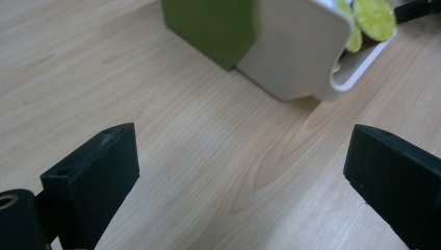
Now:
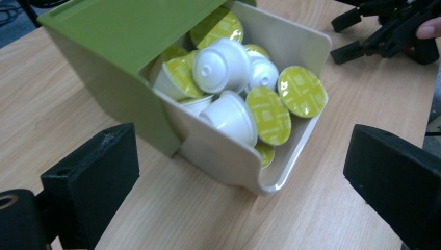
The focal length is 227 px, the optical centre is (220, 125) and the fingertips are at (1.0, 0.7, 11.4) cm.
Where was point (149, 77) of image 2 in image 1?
out of view
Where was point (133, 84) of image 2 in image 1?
out of view
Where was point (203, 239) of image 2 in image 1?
[255, 139]
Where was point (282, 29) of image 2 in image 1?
out of view
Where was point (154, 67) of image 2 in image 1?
out of view
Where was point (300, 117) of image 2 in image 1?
[369, 37]
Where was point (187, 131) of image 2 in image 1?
[264, 25]
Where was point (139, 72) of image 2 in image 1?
out of view
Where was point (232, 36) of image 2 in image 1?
out of view
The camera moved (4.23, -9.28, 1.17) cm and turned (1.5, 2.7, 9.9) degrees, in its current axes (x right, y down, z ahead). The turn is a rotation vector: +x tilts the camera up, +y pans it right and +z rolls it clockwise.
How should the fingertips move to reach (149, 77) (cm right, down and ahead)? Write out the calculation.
Match in image 1: out of view, so can't triangulate
Depth ≈ 19.7 cm
Right of the camera = (x - centre x) × depth / focal length = (149 - 220) × 19.7 / 227 = -6.2 cm
Down from the camera = (y - centre y) × depth / focal length = (77 - 125) × 19.7 / 227 = -4.2 cm
From the fingertips = (right, down, depth) - fingertips = (-6.2, -4.2, 19.7) - (1.0, 0.7, 11.4) = (-7.2, -4.9, 8.3) cm
Between the fingers? no
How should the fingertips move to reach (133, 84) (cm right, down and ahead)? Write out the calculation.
Match in image 1: out of view, so can't triangulate
Depth ≈ 16.3 cm
Right of the camera = (x - centre x) × depth / focal length = (133 - 220) × 16.3 / 227 = -6.2 cm
Down from the camera = (y - centre y) × depth / focal length = (84 - 125) × 16.3 / 227 = -2.9 cm
From the fingertips = (right, down, depth) - fingertips = (-6.2, -2.9, 16.3) - (1.0, 0.7, 11.4) = (-7.2, -3.6, 4.9) cm
Between the fingers? no
